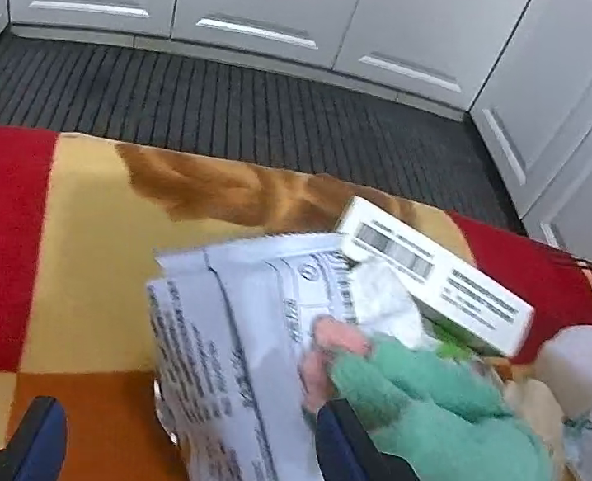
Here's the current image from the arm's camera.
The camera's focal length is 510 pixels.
The printed wrapper at pixel (x=237, y=391) closer than 8.3 centimeters to the lens? Answer yes or no.
no
Pixel (x=335, y=436) closer than 14 centimeters to the lens? Answer yes or no.
yes
Pixel (x=72, y=379) closer than 50 centimeters to the lens? Answer yes or no.
yes
Pixel (x=386, y=165) closer than 86 centimeters to the lens? Answer yes or no.
no
Pixel (x=166, y=84) closer than 300 centimeters to the lens? Answer yes or no.
yes
Pixel (x=531, y=335) closer than 60 centimeters to the lens? Answer yes or no.
yes
